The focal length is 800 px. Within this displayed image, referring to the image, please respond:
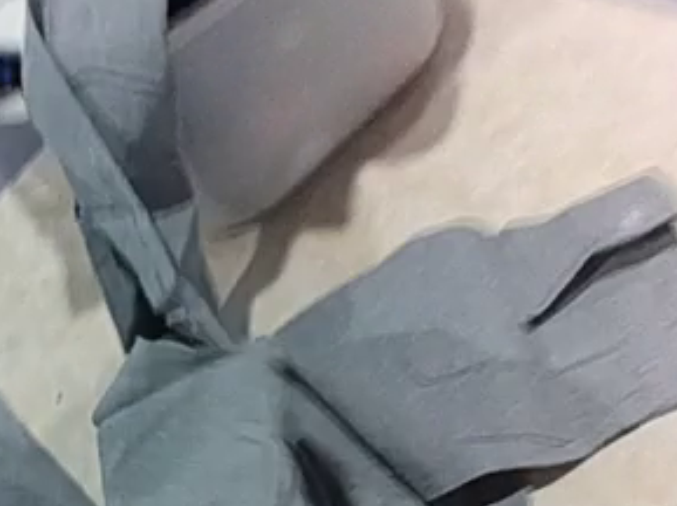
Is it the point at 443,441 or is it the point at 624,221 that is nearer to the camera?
the point at 443,441

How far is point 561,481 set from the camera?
0.303 m

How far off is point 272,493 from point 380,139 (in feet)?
0.802

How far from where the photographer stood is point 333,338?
0.360 metres

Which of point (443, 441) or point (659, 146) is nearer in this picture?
point (443, 441)

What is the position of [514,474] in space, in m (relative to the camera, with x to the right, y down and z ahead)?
(0.076, 0.090, 0.323)

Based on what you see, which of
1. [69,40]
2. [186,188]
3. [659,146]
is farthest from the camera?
[659,146]

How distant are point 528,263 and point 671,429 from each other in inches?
3.93

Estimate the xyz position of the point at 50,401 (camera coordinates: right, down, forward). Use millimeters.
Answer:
(-163, 83, 426)

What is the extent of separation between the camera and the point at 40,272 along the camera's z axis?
0.499 m

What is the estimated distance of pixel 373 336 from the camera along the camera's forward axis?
353 millimetres

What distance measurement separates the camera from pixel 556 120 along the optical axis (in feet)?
1.372

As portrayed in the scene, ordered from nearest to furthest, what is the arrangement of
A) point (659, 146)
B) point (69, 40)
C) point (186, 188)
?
point (69, 40) < point (186, 188) < point (659, 146)

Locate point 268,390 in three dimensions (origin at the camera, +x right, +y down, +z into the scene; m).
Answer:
(-0.027, 0.053, 0.307)

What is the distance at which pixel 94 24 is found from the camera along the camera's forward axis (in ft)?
1.025

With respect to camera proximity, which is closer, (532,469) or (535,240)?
(532,469)

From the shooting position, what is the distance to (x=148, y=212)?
33.1 cm

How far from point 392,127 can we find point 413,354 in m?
0.163

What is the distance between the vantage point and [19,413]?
1.406 feet

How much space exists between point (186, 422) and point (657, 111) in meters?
0.285

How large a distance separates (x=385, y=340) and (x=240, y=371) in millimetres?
68

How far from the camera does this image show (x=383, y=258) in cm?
40.4

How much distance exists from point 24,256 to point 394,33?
0.286 m
